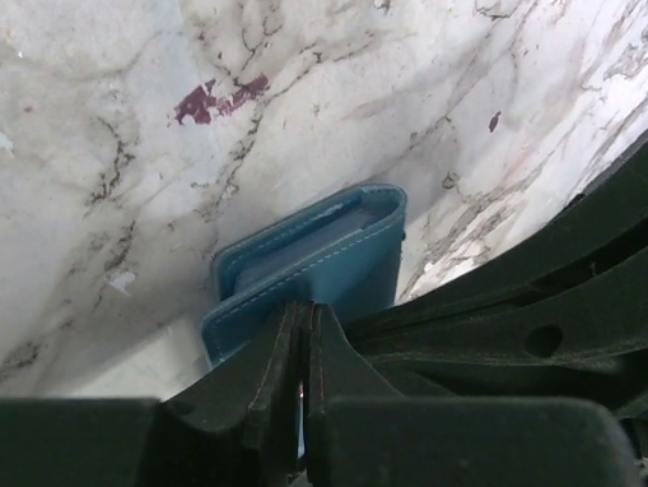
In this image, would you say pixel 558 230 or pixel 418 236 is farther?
pixel 418 236

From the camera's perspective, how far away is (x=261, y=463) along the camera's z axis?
0.236ft

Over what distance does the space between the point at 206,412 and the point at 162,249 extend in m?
0.07

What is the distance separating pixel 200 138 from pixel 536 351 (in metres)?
0.10

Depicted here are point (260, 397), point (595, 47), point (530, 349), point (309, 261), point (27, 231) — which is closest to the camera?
point (260, 397)

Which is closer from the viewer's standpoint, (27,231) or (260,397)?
(260,397)

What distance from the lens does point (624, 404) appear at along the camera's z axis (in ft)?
0.38

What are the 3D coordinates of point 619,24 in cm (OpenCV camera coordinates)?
(16.0, -11.8, 26.8)

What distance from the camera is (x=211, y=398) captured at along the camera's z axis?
7.6 cm

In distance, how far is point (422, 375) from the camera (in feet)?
0.50

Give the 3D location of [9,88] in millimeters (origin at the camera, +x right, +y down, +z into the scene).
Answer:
(-54, -26, 85)

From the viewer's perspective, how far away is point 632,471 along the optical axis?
3.0 cm

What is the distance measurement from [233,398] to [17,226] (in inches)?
2.30

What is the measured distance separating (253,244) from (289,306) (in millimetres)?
23

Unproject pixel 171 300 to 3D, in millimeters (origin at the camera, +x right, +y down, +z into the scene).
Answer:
(-42, 16, 138)

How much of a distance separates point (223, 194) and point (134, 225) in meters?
0.03

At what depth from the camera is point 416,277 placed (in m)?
0.25

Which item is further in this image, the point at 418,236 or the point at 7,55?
the point at 418,236

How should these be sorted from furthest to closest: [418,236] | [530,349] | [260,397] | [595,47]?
[595,47], [418,236], [530,349], [260,397]

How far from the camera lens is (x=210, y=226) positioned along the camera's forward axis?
135 millimetres

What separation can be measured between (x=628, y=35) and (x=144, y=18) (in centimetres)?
29.4

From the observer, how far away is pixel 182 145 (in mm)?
116

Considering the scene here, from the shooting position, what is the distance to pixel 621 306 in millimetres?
107
